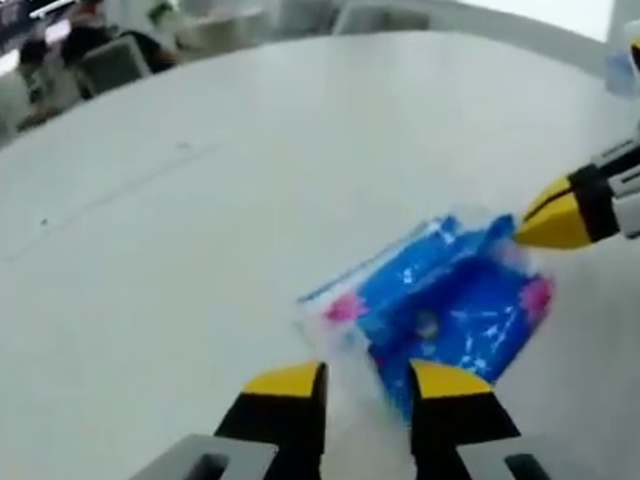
The distance from the blue packet at pixel (450, 298) to the white table at pixel (166, 218) is 22.9 cm.
The blue packet at pixel (450, 298) has a depth from the camera of 16.0 cm.
Measured point to point, the spot at pixel (425, 9) and the spot at pixel (201, 155) are 242.0 cm apart.
